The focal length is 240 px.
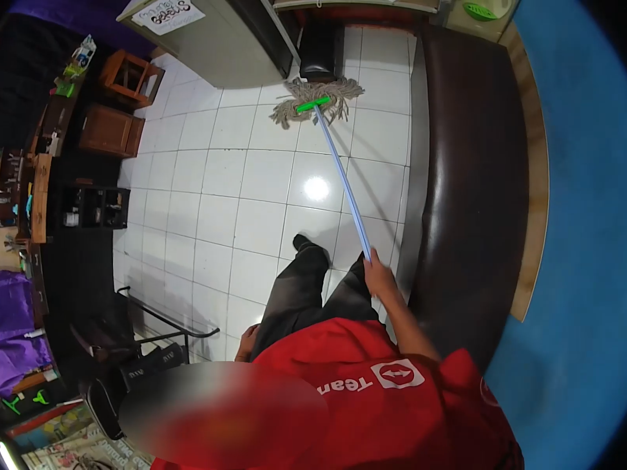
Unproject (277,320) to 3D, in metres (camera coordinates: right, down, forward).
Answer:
(-0.082, 0.201, 0.538)

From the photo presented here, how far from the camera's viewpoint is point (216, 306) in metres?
1.47

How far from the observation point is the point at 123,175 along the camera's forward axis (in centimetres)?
169.1

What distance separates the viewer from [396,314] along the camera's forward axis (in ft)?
1.43

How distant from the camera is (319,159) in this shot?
126.9 cm

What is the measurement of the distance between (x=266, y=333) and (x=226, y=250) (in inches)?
39.97

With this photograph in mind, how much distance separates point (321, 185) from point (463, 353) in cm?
111.0

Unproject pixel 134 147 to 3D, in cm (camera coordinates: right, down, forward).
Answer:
(-156.5, -79.9, 159.4)

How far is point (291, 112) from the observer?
50.25 inches

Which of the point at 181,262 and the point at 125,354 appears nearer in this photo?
the point at 125,354

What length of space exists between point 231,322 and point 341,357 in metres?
1.28

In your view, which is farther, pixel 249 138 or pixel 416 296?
pixel 249 138

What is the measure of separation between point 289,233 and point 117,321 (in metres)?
1.43

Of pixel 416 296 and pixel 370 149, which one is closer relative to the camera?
pixel 416 296

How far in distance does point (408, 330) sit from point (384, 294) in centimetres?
10.4

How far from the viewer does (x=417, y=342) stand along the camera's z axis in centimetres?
37.8

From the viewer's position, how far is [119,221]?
1550 millimetres

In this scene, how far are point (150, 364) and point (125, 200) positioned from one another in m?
1.48

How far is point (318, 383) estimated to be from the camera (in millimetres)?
282

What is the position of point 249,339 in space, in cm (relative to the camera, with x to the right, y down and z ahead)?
(-16.5, 27.6, 57.8)

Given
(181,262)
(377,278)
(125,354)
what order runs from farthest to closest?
(181,262), (125,354), (377,278)

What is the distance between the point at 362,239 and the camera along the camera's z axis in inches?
25.29

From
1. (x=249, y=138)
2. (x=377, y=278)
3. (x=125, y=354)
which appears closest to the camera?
(x=377, y=278)
